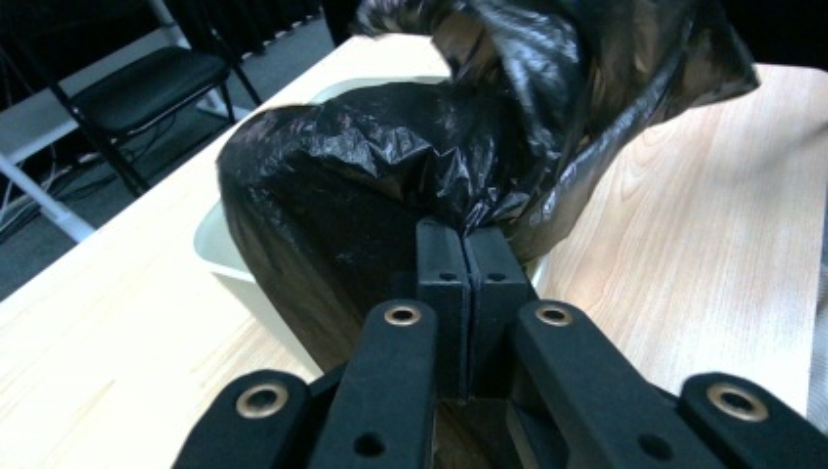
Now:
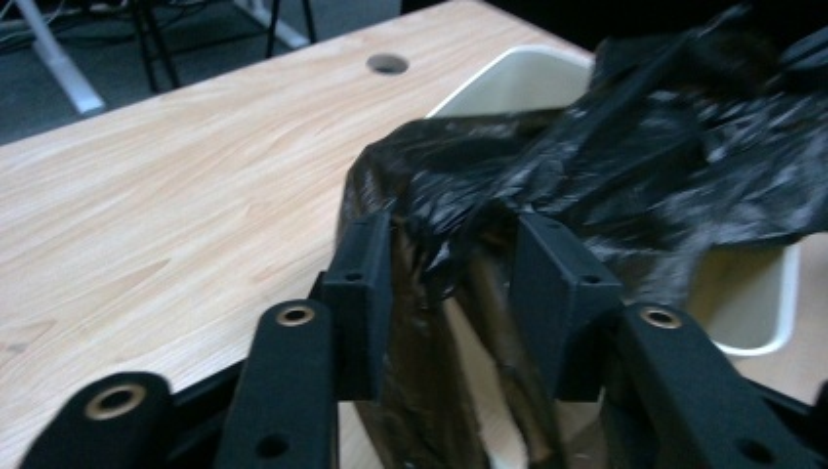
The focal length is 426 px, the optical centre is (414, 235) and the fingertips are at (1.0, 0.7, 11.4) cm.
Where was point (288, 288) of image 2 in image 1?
[220, 370]
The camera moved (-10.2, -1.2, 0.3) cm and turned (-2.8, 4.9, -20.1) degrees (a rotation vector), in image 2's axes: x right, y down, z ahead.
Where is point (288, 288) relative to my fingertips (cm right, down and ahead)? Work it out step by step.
Same point in image 1: (220, 370)
Lens distortion: small
Without the rotation = (220, 370) rotated by (2.8, -4.9, 20.1) degrees = (144, 270)
Parallax in x = 144 - 288 = -144 px
Pixels from centre = 144 - 414 = -270 px
Depth = (focal length * move right - pixels from centre * move ahead) / parallax = (426 * (-10.2) - (-270) * 0.3) / (-144) = (-4345.2 - (-81)) / (-144) = -4264.2 / (-144) = 29.6 cm
Right of the camera = (x - centre x) * depth / focal length = (288 - 414) * 29.6 / 426 = -8.8 cm
Down from the camera = (y - centre y) * depth / focal length = (288 - 235) * 29.6 / 426 = 3.7 cm
Offset = (right, down, depth) - fingertips = (-8.8, 3.7, 29.6) - (1.0, 0.7, 11.4) = (-9.8, 3.0, 18.2) cm
Between the fingers? no
